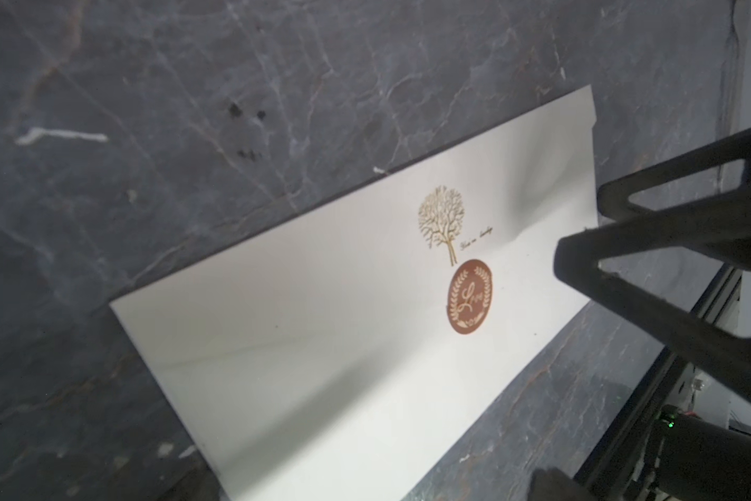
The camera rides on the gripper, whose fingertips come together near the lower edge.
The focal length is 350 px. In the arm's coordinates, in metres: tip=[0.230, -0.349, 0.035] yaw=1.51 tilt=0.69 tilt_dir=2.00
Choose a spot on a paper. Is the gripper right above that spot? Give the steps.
Paper: pixel (327, 349)
Going straight down, the gripper lands at: (323, 434)
Error right in the image: about 0.001 m
Error up in the image: about 0.027 m
Image right, in the arm's axes = (cos(yaw), sin(yaw)) = (cos(1.51), sin(1.51)) = (0.061, 0.998)
Image up, in the arm's axes = (-sin(yaw), cos(yaw)) = (-0.998, 0.061)
Move = error right * image right + error up * image up = 0.001 * (0.061, 0.998) + 0.027 * (-0.998, 0.061) = (-0.027, 0.003) m
Goal = tip + move = (0.230, -0.349) + (-0.027, 0.003) = (0.203, -0.346) m
Length of the move = sqrt((-0.027)^2 + 0.003^2) = 0.027 m
Lined up (within 0.02 m)? 0.027 >= 0.02, so no
